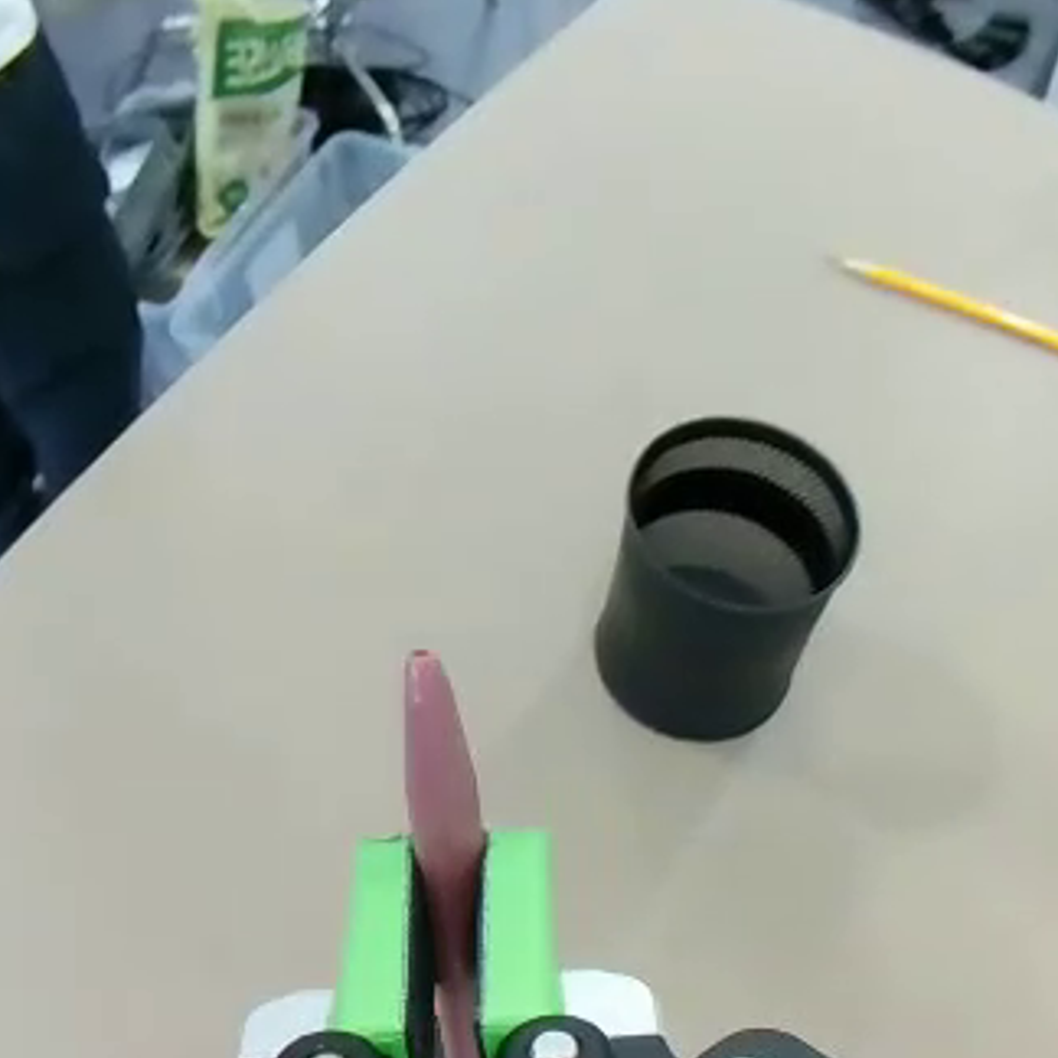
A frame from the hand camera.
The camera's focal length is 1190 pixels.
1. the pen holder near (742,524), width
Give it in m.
0.072 m
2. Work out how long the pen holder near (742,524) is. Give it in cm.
12.3 cm
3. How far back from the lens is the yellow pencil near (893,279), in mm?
599 mm
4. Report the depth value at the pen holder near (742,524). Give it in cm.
45.3 cm
